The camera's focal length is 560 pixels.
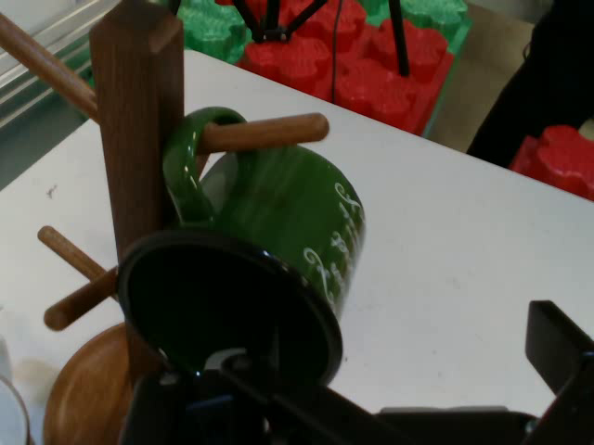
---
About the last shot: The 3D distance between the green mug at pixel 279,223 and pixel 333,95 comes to sixty-seven centimetres.
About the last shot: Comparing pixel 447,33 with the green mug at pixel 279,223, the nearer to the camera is the green mug at pixel 279,223.
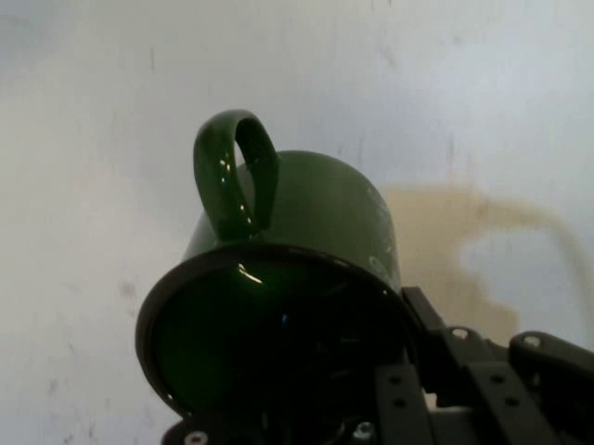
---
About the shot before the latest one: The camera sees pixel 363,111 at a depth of eighty-three centimetres.
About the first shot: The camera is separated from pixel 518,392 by forty-seven centimetres.
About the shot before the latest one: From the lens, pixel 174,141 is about nineteen centimetres away.
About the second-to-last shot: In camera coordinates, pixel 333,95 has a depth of eighty-four centimetres.
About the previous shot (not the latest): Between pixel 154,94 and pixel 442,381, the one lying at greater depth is pixel 442,381.
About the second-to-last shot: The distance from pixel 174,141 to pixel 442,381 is thirty-six centimetres.
